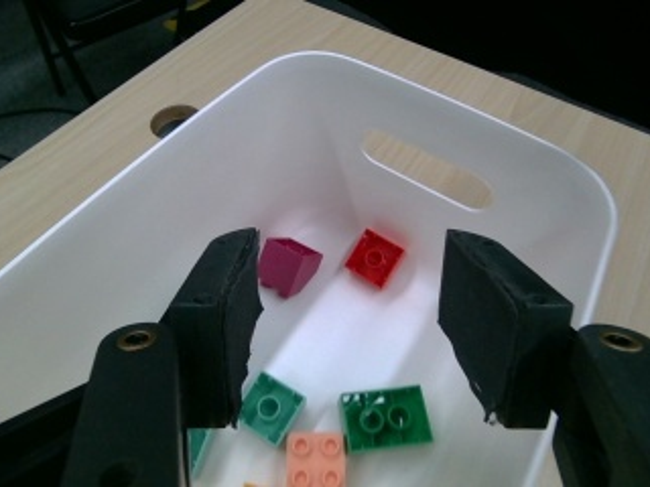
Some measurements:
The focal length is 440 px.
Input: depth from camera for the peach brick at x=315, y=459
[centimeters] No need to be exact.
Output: About 24 centimeters.
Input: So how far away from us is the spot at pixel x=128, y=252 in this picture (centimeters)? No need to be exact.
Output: About 21 centimeters.
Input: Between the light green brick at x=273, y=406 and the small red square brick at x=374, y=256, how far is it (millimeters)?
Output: About 120 millimeters.
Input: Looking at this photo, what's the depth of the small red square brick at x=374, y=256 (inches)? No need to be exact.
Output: About 12 inches.
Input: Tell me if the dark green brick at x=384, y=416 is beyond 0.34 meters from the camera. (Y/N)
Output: N.
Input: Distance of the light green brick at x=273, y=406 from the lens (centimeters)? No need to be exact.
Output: About 25 centimeters.
